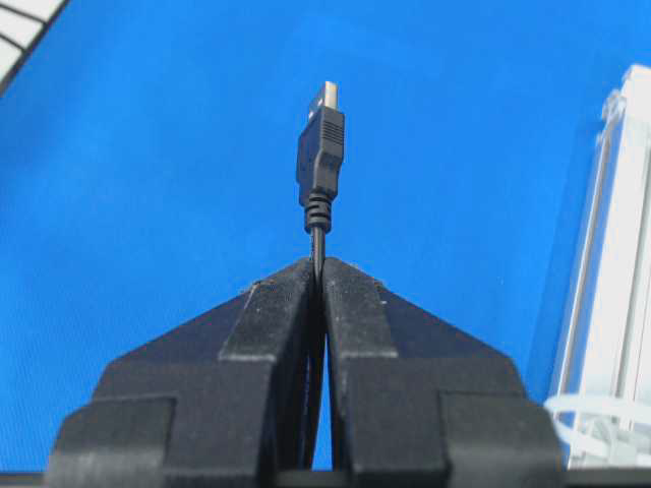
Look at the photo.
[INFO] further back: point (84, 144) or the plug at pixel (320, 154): point (84, 144)
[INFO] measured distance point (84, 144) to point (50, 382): 10 centimeters
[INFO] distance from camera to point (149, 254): 26 centimeters
